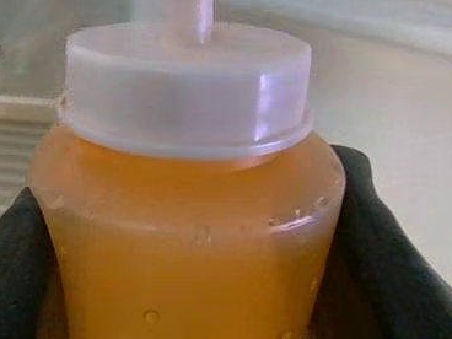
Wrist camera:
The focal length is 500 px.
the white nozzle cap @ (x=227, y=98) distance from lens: 0.058m
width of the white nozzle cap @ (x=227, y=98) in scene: 0.014m
